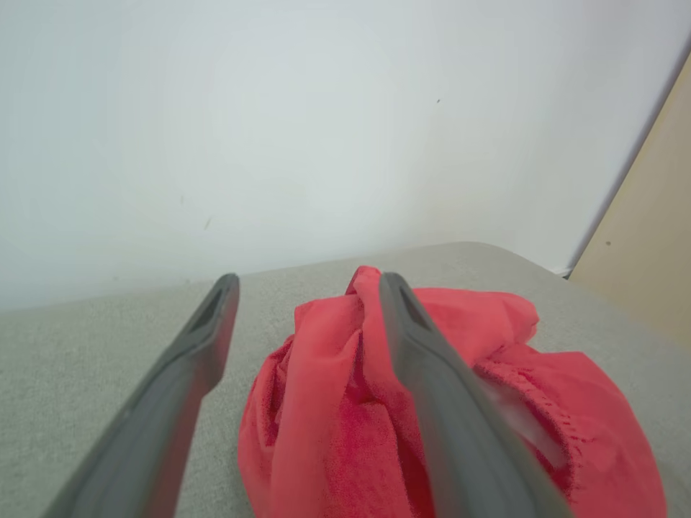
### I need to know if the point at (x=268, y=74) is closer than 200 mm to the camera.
No

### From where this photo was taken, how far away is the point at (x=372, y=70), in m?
Roughly 0.484 m from the viewpoint.

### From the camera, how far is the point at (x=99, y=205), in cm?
Maybe 36.7 cm.

